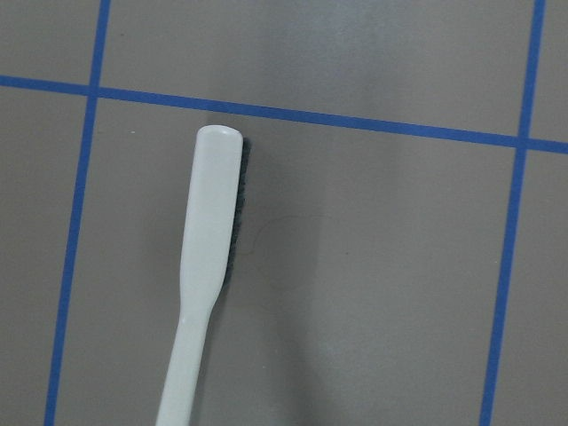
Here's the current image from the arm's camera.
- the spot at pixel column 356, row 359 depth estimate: 0.379 m
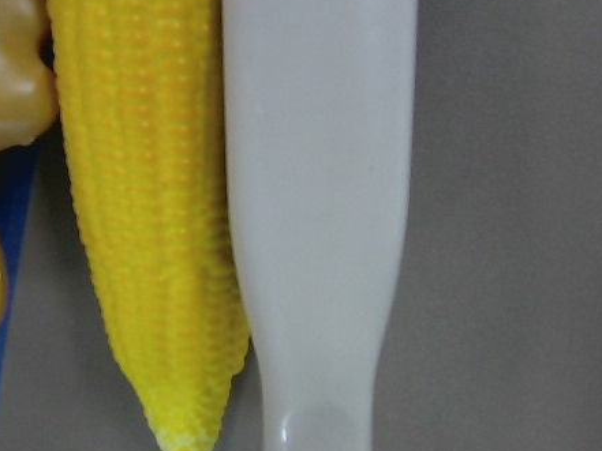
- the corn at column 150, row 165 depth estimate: 0.134 m
